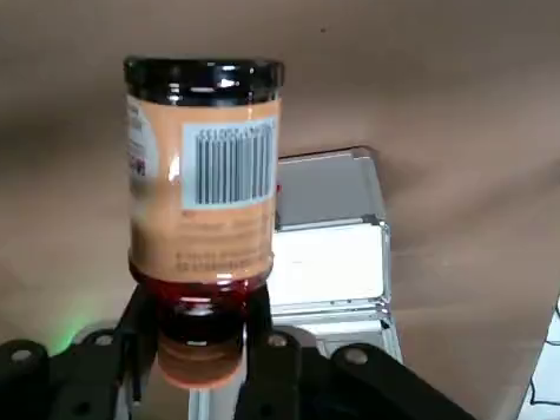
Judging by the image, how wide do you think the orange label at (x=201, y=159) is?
About 0.038 m, judging by the image.
